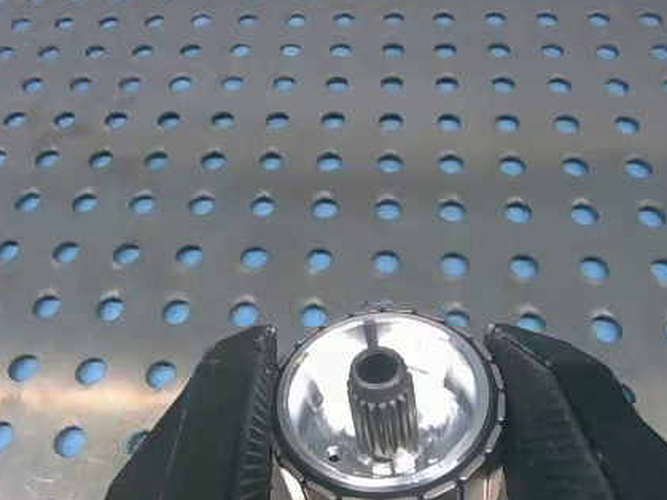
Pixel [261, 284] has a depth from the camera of 166mm.
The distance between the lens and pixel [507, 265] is 168mm.
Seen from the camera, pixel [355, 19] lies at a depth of 233mm.
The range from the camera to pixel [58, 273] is 170mm.
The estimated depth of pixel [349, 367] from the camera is 88mm.
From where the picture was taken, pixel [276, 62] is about 221mm away.
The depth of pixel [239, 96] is 211mm.
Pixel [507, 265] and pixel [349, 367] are 92mm apart.
